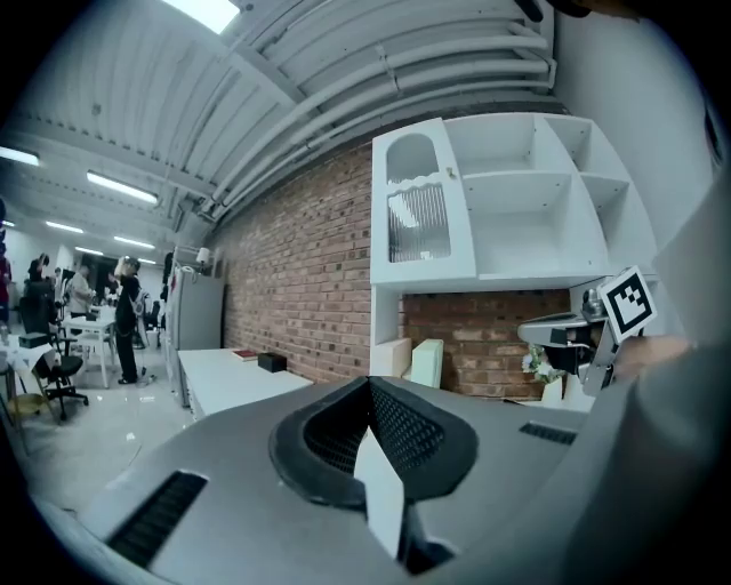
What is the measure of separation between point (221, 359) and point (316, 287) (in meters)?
1.02

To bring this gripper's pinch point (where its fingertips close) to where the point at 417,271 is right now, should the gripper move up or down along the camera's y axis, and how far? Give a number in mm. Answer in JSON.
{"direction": "up", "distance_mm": 109}

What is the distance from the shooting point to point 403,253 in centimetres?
49.1

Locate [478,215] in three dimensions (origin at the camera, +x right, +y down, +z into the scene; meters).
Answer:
(0.456, -0.315, 0.606)

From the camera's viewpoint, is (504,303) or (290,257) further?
(290,257)

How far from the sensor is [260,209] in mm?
1604

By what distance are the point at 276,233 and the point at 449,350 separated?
4.994 feet

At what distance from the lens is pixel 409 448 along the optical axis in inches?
2.55

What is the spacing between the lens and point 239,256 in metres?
1.70

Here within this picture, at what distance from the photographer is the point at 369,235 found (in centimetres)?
92.0

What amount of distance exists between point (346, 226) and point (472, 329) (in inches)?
33.92

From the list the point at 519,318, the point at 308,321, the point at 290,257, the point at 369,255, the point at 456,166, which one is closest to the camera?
the point at 456,166

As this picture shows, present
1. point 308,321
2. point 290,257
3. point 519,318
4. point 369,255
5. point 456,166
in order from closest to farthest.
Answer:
point 456,166, point 519,318, point 369,255, point 308,321, point 290,257

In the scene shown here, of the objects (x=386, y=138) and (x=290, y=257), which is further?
(x=290, y=257)

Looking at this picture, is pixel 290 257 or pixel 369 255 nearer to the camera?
pixel 369 255

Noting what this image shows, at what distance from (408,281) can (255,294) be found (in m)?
1.47

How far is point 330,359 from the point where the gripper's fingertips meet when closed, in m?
0.92

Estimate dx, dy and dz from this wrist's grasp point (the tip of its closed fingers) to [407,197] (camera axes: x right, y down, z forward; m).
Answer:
(0.120, -0.357, 0.396)

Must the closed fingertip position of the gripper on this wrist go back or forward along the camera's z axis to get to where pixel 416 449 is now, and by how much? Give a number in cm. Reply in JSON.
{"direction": "back", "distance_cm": 4.9}

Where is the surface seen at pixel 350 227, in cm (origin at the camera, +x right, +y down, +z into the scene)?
(-10.2, -38.1, 99.1)

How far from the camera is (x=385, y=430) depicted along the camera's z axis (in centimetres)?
8.4

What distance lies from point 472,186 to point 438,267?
31.8 cm

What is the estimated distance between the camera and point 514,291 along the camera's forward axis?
0.57m

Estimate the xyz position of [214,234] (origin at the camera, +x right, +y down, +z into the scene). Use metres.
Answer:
(-2.825, -1.053, 2.490)

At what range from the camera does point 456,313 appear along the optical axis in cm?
67.4

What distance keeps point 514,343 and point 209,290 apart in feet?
8.43

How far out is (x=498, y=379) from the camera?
55.5cm
